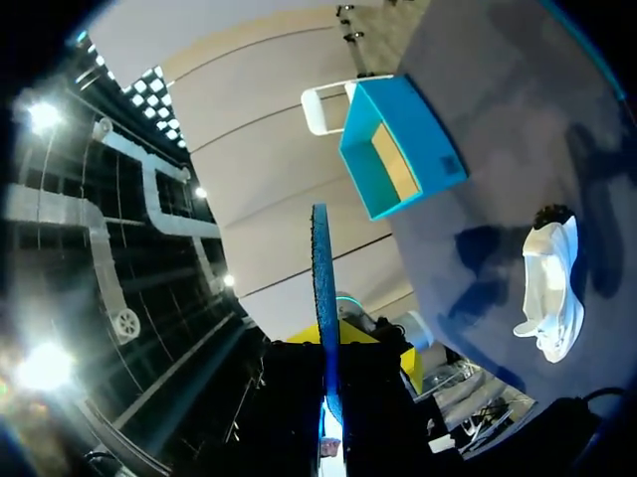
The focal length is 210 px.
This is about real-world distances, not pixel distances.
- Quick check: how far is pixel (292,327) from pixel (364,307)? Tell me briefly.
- Straight line: 0.74 metres.
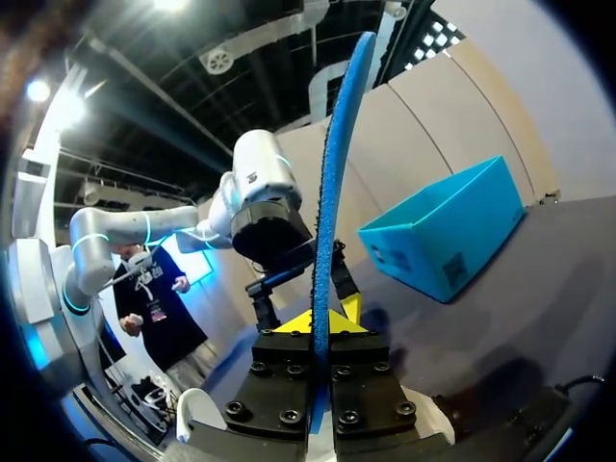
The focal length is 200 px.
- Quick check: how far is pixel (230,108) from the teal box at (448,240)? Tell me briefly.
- Straight line: 5.03 metres.
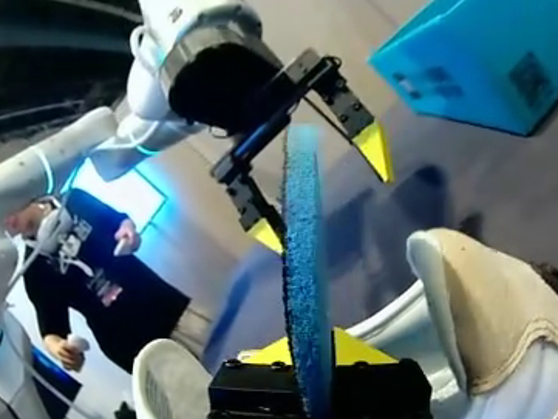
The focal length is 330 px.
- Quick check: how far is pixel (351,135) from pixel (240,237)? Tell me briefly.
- Straight line: 2.00 metres.
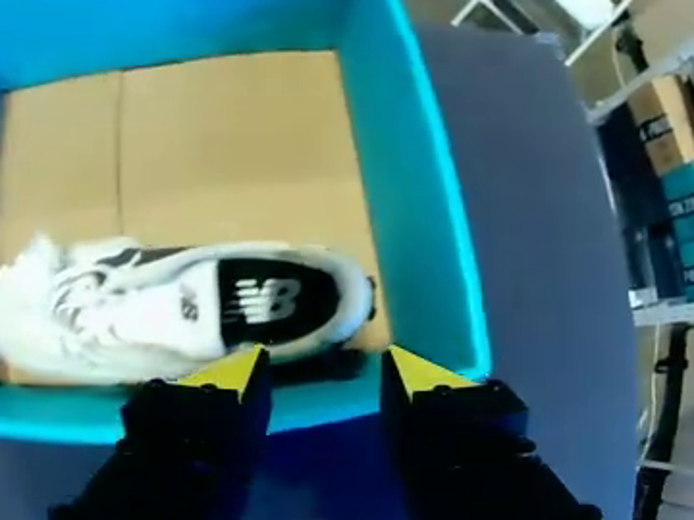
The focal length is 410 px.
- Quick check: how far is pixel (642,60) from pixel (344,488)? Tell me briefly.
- Straight line: 2.40 metres.
